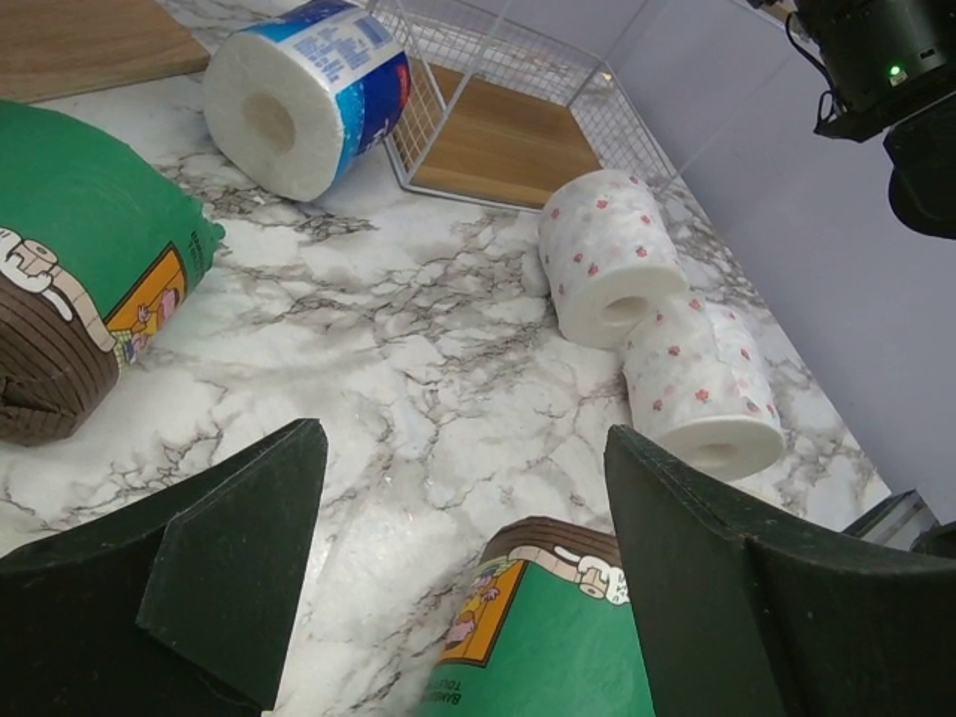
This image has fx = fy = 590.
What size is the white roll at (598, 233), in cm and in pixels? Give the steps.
Physical size ≈ 13.7 cm
Endpoints: (579, 178), (631, 328)
Size in pixels = √((631 − 579)² + (328 − 178)²) = 159 px
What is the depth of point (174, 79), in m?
0.440
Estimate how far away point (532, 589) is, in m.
0.276
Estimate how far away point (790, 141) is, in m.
0.754
